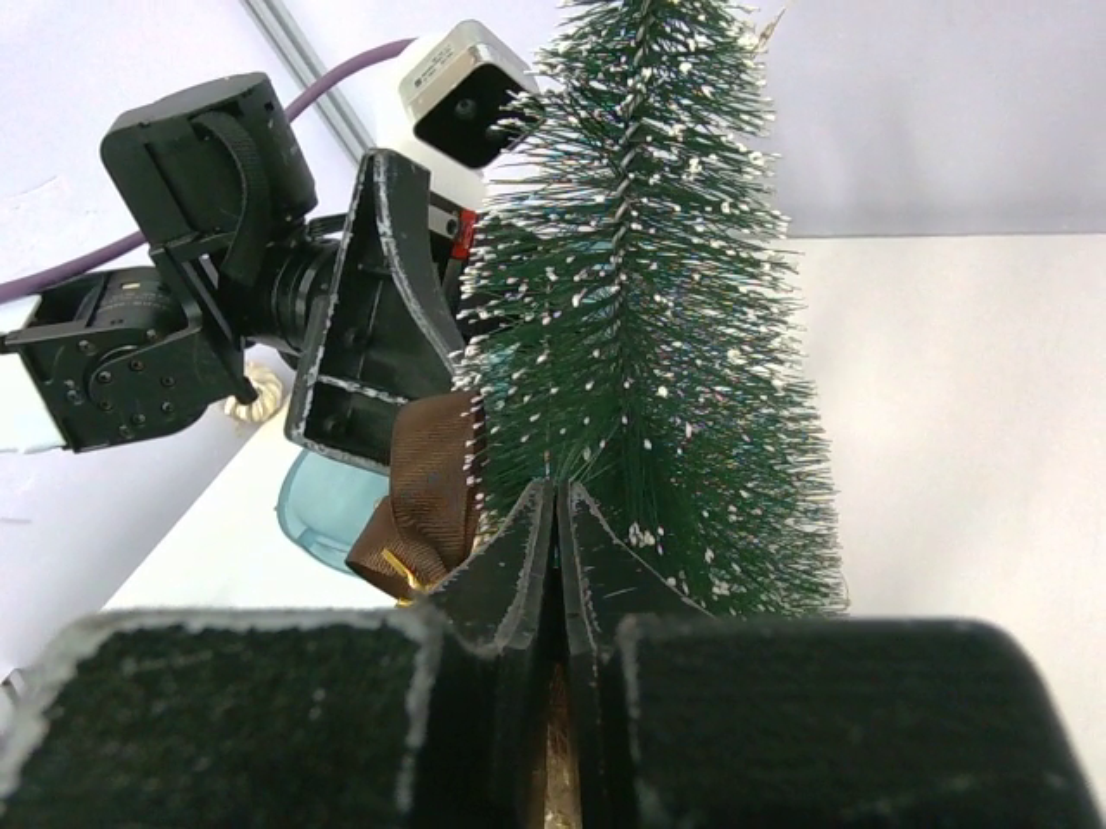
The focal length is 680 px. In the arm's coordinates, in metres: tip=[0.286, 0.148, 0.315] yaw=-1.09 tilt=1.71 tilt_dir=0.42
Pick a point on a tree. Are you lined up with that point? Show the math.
Tree: at (635, 375)
Where the gripper would land if lowered straight down: (555, 496)
Gap right in the image ~ 0.025 m
Gap up in the image ~ 0.014 m
Image right, in the arm's axes = (cos(yaw), sin(yaw)) = (cos(-1.09), sin(-1.09)) = (0.462, -0.887)
Image up, in the arm's axes = (-sin(yaw), cos(yaw)) = (0.887, 0.462)
Move = gap right * image right + gap up * image up = 0.025 * (0.462, -0.887) + 0.014 * (0.887, 0.462) = (0.024, -0.016) m
Goal = tip + move = (0.286, 0.148) + (0.024, -0.016) = (0.310, 0.132) m
Distance to move = sqrt(0.024**2 + (-0.016)**2) = 0.029 m
Lined up (within 0.02 m)? 0.029 >= 0.02, so no
